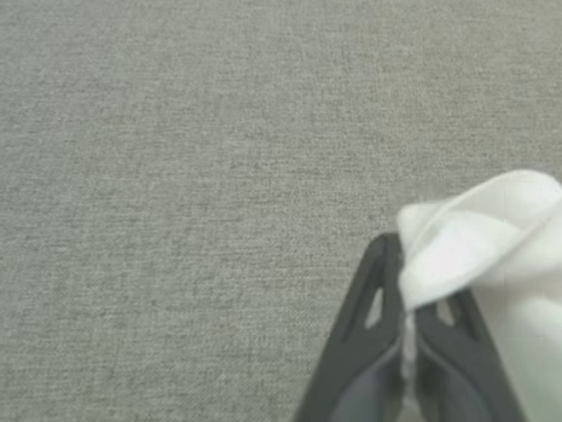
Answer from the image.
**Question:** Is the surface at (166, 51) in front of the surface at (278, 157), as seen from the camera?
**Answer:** no

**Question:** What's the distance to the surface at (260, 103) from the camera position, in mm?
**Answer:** 226 millimeters

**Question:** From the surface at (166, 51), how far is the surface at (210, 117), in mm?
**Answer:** 50 millimeters

